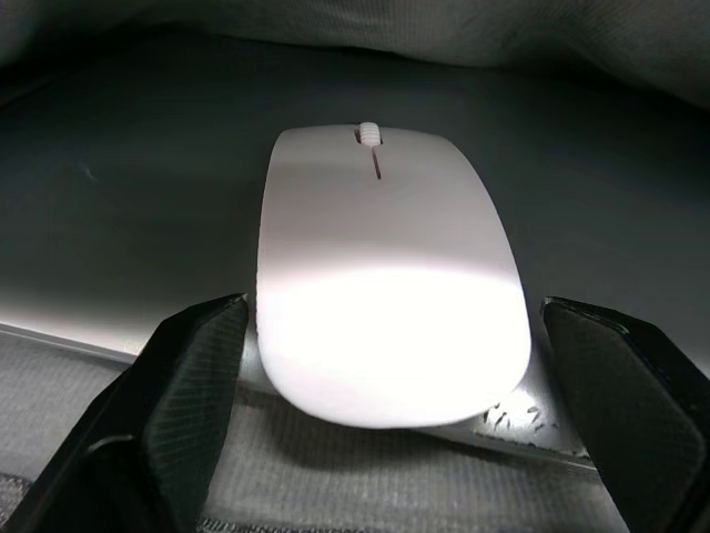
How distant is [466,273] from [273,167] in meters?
0.057

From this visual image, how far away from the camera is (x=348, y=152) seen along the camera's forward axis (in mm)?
124

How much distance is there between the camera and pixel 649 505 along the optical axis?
0.212 feet

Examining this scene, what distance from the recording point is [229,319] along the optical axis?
3.48 inches

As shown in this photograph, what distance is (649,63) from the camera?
0.177 meters

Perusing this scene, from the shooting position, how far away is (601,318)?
0.082 m

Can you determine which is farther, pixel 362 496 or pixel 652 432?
pixel 362 496

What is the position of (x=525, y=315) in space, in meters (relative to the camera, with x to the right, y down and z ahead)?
(0.035, 0.011, 0.089)

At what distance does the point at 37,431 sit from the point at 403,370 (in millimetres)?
79

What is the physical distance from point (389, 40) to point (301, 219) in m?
0.148

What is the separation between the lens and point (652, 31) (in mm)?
162

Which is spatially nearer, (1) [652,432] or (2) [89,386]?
(1) [652,432]

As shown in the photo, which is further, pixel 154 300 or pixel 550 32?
pixel 550 32

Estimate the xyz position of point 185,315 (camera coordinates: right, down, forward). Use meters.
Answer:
(-0.031, 0.010, 0.083)

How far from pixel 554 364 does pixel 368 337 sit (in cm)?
4.7

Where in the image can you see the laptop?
(133,233)

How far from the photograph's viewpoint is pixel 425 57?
22.1 centimetres

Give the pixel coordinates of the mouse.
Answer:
[388, 299]

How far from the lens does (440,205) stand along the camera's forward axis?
0.111m
